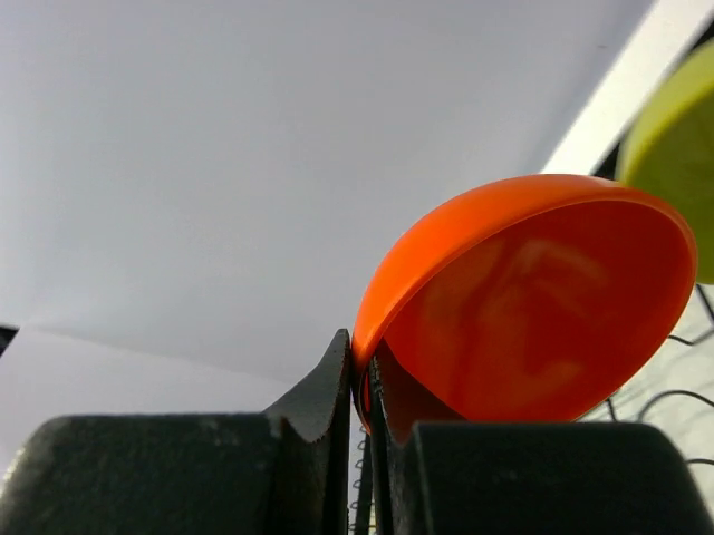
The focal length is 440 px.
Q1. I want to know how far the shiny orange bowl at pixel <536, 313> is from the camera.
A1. The shiny orange bowl at pixel <536, 313> sits about 17.2 cm away.

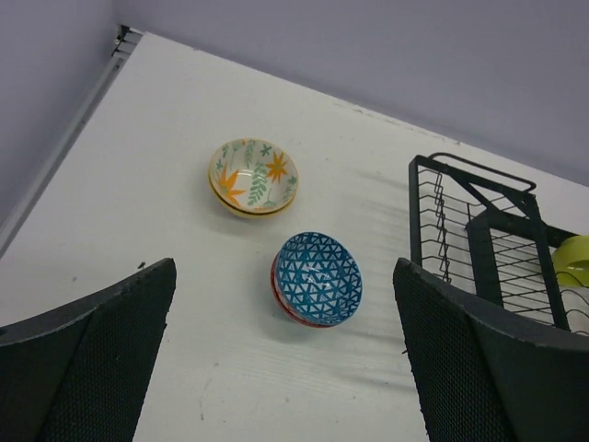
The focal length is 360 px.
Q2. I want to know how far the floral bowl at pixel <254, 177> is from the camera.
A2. The floral bowl at pixel <254, 177> sits about 53.1 cm away.

